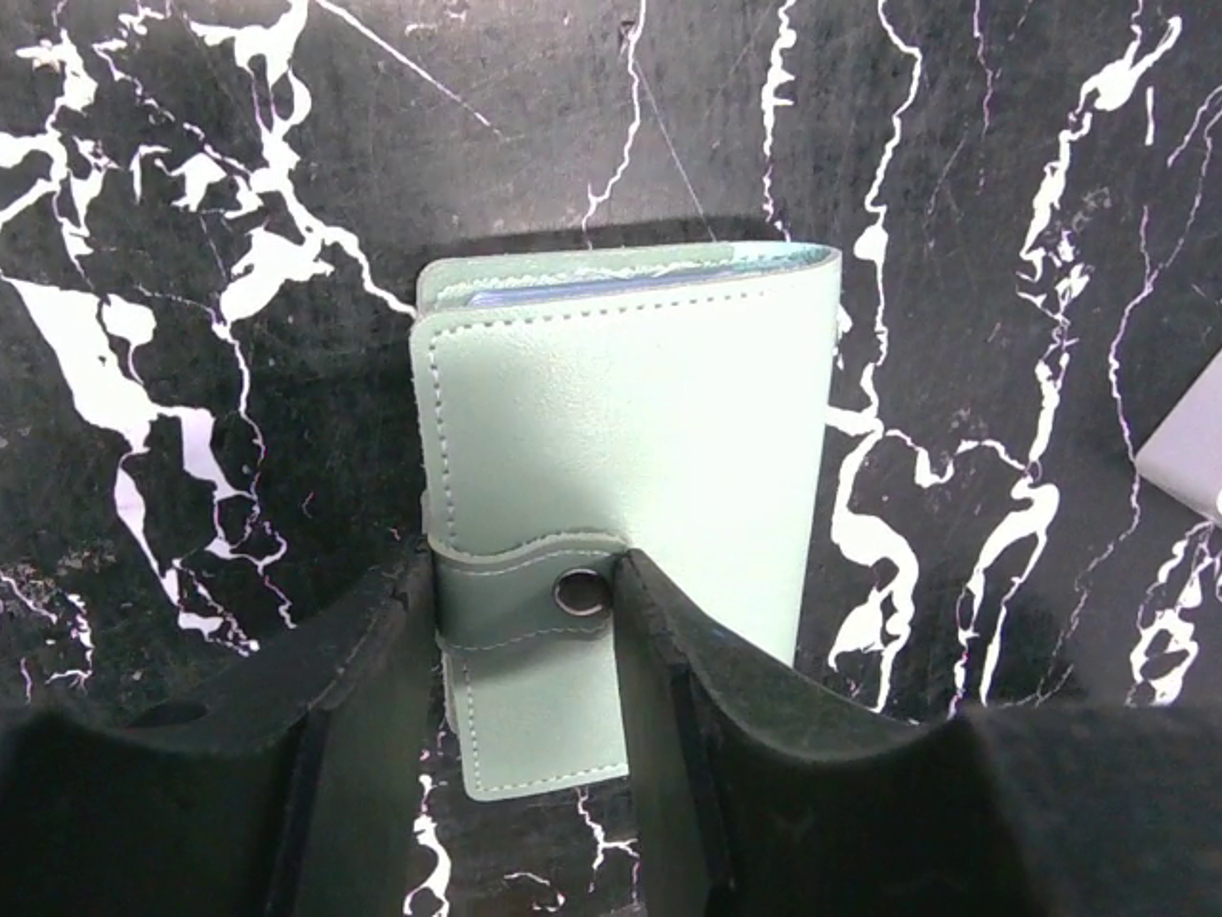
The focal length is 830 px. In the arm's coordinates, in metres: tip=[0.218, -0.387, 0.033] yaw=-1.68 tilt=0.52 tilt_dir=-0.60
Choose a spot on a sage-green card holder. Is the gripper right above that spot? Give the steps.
Sage-green card holder: pixel (625, 363)
Where the gripper would land: (521, 564)
Error right in the image ~ 0.015 m
Error up in the image ~ 0.038 m
Image right, in the arm's axes = (cos(yaw), sin(yaw)) = (cos(-1.68), sin(-1.68)) = (-0.109, -0.994)
Image up, in the arm's axes = (-sin(yaw), cos(yaw)) = (0.994, -0.109)
Move = error right * image right + error up * image up = 0.015 * (-0.109, -0.994) + 0.038 * (0.994, -0.109) = (0.036, -0.019) m
Target = tip + move = (0.218, -0.387) + (0.036, -0.019) = (0.254, -0.406) m
Distance to move = sqrt(0.036**2 + (-0.019)**2) = 0.041 m
Lined up (within 0.02 m)? 0.041 >= 0.02, so no
